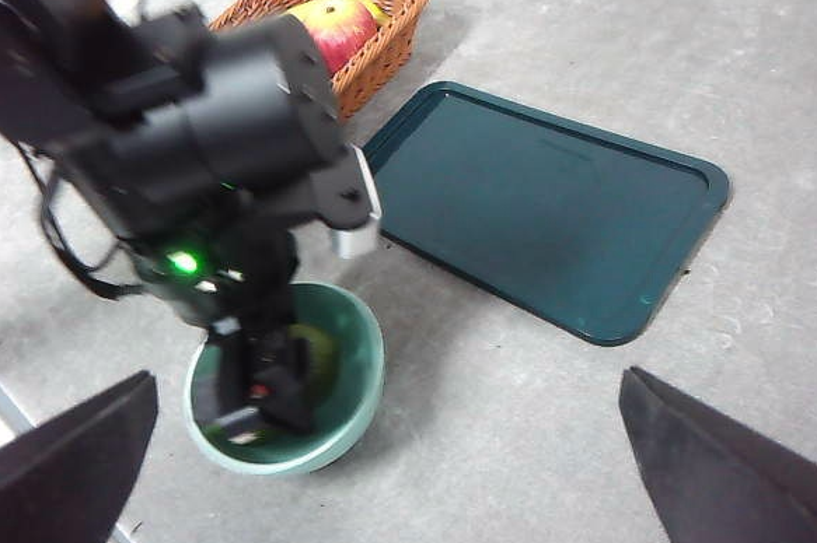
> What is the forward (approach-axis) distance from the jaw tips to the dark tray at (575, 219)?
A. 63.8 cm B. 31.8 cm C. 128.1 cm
B. 31.8 cm
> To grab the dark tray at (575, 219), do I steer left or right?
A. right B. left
A. right
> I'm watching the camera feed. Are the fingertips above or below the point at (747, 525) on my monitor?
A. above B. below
A. above
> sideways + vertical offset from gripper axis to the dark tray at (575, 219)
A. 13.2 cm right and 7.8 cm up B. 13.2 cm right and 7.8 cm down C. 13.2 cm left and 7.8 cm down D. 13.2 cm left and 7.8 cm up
B. 13.2 cm right and 7.8 cm down
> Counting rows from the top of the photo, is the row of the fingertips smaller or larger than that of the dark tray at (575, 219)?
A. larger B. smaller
A. larger
